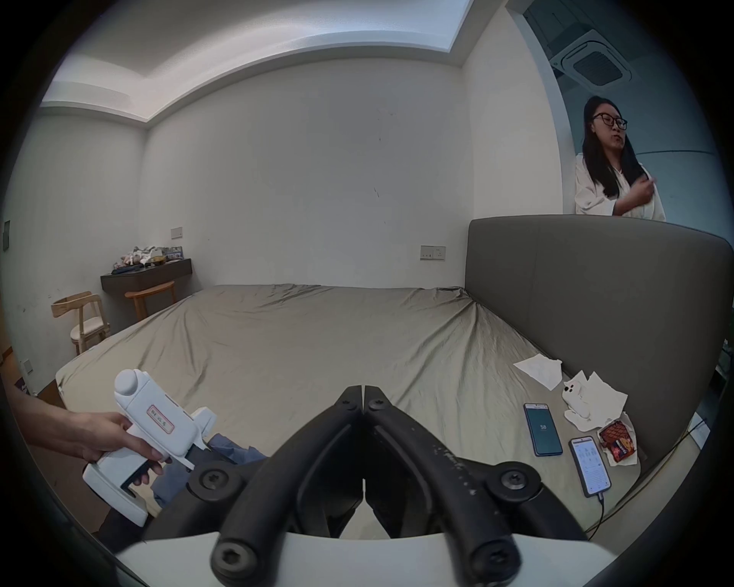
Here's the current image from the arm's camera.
Question: Is it point <487, 190> or point <426, 241> that's farther from the camera?
Answer: Point <426, 241>

Question: What's the range from the camera to point <353, 129>?
Answer: 4.0 feet

Question: Estimate the distance from the camera to point <235, 206>.
Answer: 4.5 feet

Question: I need to know: is point <424, 176> over 8 feet from the camera? (Y/N)
Answer: N

Question: Along the viewing direction, how far away is point <417, 161>?
Answer: 4.1 feet

Question: Not the pixel distance, the real one: how far is point <426, 241> from point <417, 161>?
Answer: 1.8 feet

Question: Distance of point <357, 168> from the lens?
Answer: 4.2 feet

